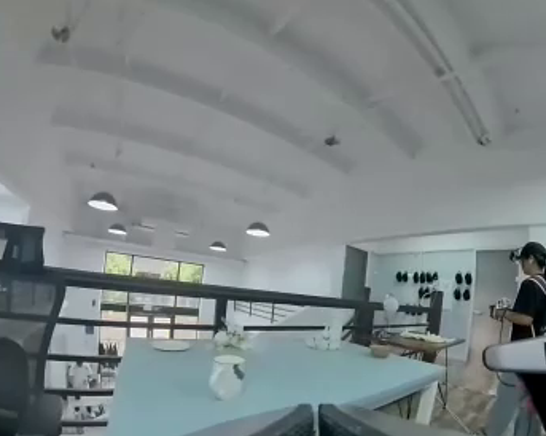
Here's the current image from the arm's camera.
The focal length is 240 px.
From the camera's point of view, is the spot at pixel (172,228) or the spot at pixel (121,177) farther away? spot at pixel (172,228)
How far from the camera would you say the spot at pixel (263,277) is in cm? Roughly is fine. 625
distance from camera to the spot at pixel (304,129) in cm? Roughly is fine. 412
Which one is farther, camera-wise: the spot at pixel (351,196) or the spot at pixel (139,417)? spot at pixel (351,196)
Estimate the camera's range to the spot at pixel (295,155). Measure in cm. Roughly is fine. 470
